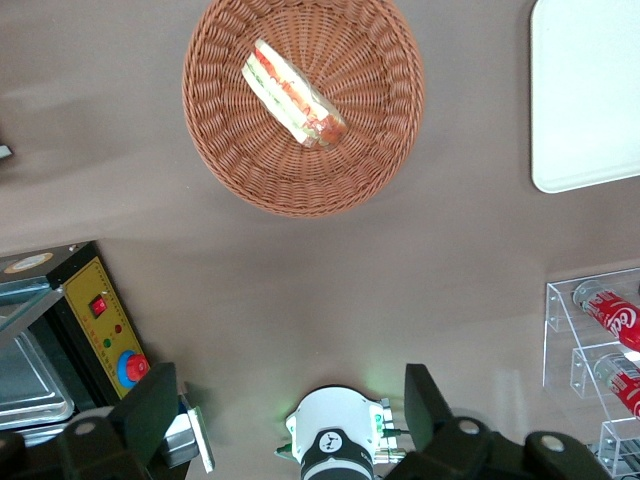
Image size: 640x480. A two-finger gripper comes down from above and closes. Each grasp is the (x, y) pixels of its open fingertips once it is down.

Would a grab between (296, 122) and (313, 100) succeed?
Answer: No

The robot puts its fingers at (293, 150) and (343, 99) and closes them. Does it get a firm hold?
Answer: Yes

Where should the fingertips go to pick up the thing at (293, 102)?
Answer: [[273, 135], [322, 73]]

